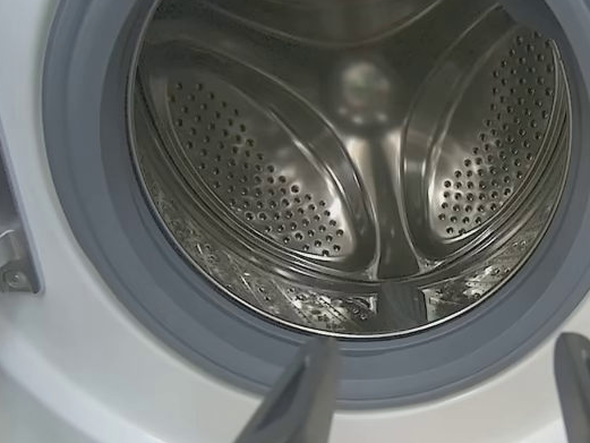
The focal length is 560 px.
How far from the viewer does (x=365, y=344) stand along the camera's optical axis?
43.4 cm

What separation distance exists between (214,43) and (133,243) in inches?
14.65

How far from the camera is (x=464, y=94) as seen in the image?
0.648m

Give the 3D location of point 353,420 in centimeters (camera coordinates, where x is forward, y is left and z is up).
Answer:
(40.3, -4.2, -15.0)

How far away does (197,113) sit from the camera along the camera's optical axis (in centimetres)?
72.3

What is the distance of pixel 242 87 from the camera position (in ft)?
2.305

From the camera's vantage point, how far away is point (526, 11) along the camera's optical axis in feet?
1.034

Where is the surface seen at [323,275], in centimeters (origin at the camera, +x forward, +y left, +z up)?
(77.4, -4.0, -7.5)

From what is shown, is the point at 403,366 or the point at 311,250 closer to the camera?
the point at 403,366

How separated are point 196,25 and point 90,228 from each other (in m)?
0.381

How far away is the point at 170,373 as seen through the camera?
15.90 inches

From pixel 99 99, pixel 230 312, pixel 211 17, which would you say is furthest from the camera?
pixel 211 17

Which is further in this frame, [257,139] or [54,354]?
[257,139]

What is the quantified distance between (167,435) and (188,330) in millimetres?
93

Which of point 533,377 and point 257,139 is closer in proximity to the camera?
point 533,377

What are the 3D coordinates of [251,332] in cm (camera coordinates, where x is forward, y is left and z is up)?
(43.0, 3.1, -8.4)

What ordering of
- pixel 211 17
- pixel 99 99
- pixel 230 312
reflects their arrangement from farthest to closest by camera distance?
pixel 211 17, pixel 230 312, pixel 99 99

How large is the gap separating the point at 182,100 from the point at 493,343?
19.46 inches

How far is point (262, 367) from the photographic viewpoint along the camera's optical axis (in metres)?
0.395

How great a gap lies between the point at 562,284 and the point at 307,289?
1.432 ft

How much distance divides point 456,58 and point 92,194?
437mm

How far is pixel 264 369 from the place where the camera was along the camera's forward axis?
1.294 ft

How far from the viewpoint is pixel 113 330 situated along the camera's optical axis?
1.299 feet
